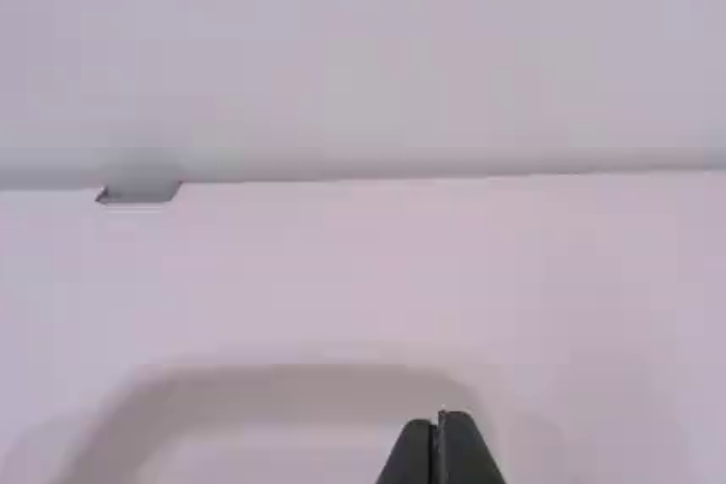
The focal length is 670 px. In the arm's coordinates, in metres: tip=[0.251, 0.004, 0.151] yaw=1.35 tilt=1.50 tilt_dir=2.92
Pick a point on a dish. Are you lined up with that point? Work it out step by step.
Dish: pixel (283, 379)
Spot straight below the gripper: below the picture
Gap right in the picture ≈ -0.082 m
Gap up in the picture ≈ 0.184 m
Picture right, in the arm's axes = (cos(yaw), sin(yaw)) = (cos(1.35), sin(1.35)) = (0.219, 0.976)
Picture up, in the arm's axes = (-sin(yaw), cos(yaw)) = (-0.976, 0.219)
Move = gap right × picture right + gap up × picture up = -0.082 × (0.219, 0.976) + 0.184 × (-0.976, 0.219) = (-0.198, -0.040) m
Target = tip + move = (0.251, 0.004) + (-0.198, -0.040) = (0.053, -0.036) m
Distance to move = √((-0.198)² + (-0.040)²) = 0.202 m
Lined up (within 0.02 m)? 0.202 ≥ 0.02, so no
